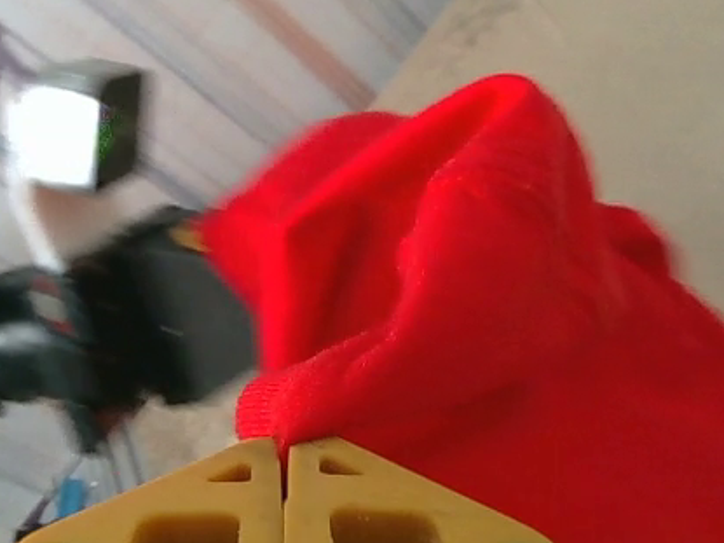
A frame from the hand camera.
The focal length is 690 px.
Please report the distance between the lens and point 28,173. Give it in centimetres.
About 22.0 centimetres.
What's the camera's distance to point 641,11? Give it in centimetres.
Somewhere near 57.8 centimetres.
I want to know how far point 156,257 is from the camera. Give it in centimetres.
Somewhere near 22.6 centimetres.
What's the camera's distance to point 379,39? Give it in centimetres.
Depth: 83.8 centimetres.
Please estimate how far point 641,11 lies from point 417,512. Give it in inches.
roughly 23.7 inches
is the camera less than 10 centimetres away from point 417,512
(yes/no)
Yes.
